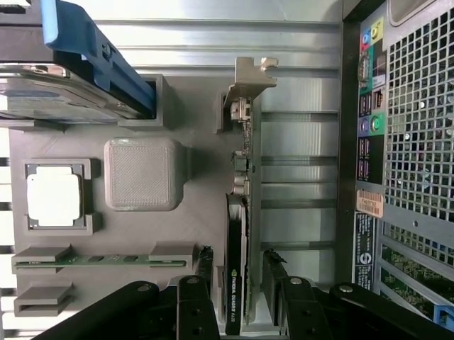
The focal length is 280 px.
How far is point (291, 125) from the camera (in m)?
0.253
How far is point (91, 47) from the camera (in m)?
0.099
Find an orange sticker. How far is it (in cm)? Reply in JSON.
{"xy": [368, 205], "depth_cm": 22.1}
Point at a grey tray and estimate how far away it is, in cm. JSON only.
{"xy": [198, 107], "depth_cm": 24.3}
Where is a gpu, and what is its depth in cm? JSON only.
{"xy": [238, 212], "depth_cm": 17.6}
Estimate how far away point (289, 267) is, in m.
0.260
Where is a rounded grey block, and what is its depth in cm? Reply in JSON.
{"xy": [145, 174], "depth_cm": 10.6}
